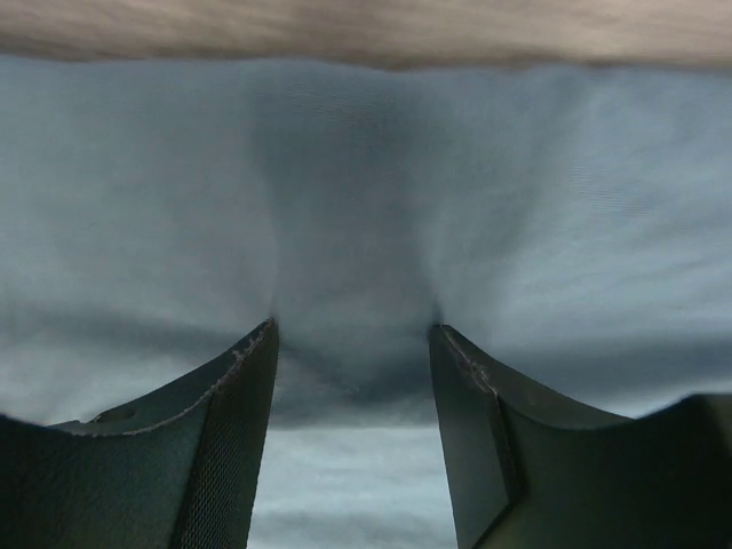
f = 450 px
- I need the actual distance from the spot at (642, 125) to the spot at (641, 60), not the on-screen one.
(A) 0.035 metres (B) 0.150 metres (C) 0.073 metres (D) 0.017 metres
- (D)
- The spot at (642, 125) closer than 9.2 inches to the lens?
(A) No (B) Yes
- (B)
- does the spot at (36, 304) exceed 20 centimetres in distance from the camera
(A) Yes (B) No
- (B)
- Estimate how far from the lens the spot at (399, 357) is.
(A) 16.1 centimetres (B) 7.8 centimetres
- (A)
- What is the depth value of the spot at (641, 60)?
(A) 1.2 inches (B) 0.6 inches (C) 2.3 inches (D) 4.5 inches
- (D)
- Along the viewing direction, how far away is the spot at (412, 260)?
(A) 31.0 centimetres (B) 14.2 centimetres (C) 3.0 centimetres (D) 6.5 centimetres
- (B)
